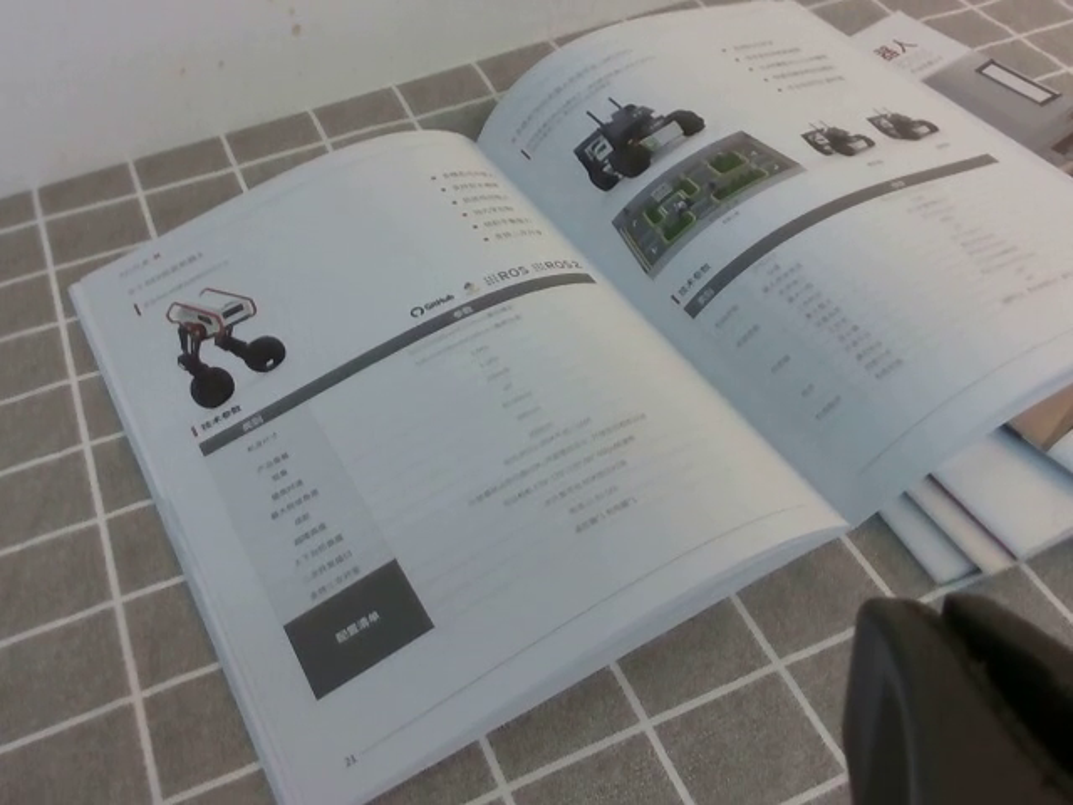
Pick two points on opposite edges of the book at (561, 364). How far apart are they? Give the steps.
Physical span ≈ 42.7 cm
Edge pixels: (182, 561), (1002, 137)
Span in the image = √((1002 - 182)² + (561 - 137)²) = 923 px
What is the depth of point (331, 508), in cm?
39.0
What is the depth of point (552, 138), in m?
0.529
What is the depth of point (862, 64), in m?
0.558
